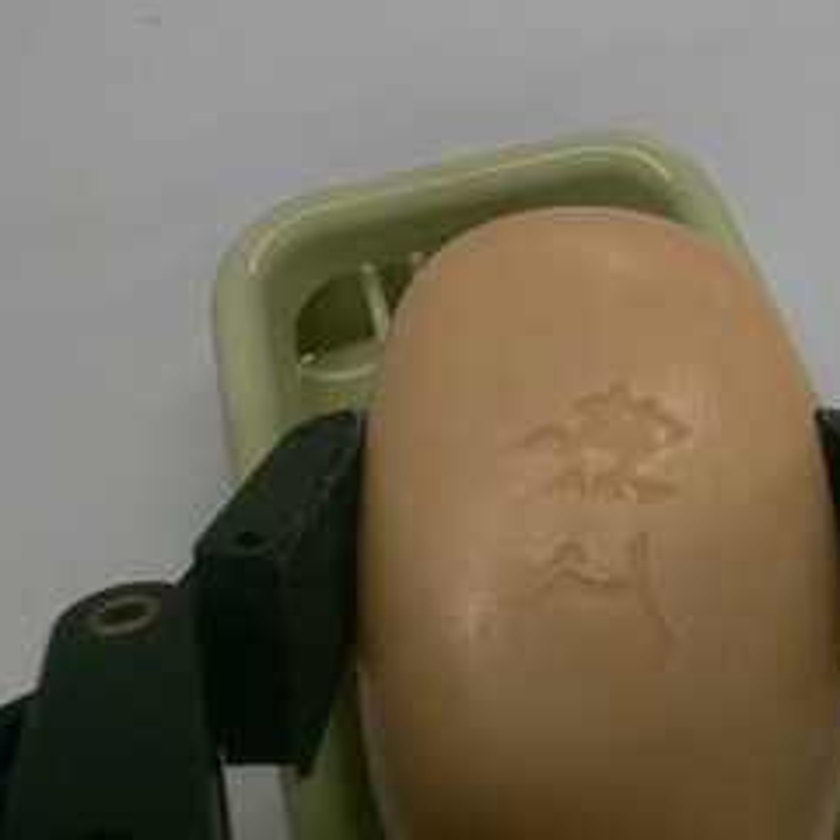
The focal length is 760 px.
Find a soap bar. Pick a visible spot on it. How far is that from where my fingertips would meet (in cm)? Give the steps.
Where the fingertips would meet: at (576, 470), depth ≈ 11.4 cm
Soap bar: at (607, 652), depth ≈ 7.2 cm
Forward = object depth - fingertip depth = 7.2 - 11.4 = -4.2 cm
Right of the fingertips ≈ -0.1 cm
Down from the fingertips ≈ 1.4 cm
Total distance = sqrt(forward^2 + right^2 + down^2) = sqrt((-4.2)^2 + (-0.1)^2 + 1.4^2) = 4.4 cm
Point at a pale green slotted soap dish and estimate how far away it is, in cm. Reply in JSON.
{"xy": [323, 260], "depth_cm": 12.7}
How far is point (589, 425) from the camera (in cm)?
7.9
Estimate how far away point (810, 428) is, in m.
0.090
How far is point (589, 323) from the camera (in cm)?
8.4
